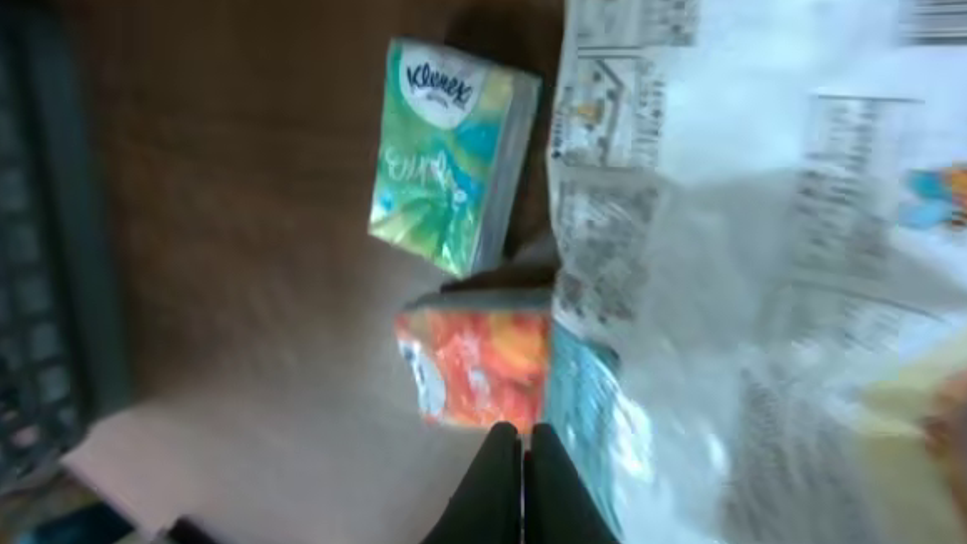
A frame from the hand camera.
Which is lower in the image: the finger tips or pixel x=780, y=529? pixel x=780, y=529
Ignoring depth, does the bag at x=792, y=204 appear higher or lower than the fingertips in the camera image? higher
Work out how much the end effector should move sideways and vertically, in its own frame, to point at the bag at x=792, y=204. 6.5 centimeters to the right, then 2.8 centimeters up
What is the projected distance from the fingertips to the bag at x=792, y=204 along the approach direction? 5.1 centimeters
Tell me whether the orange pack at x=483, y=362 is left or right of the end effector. left
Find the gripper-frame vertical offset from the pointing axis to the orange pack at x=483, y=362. 4.9 centimeters down
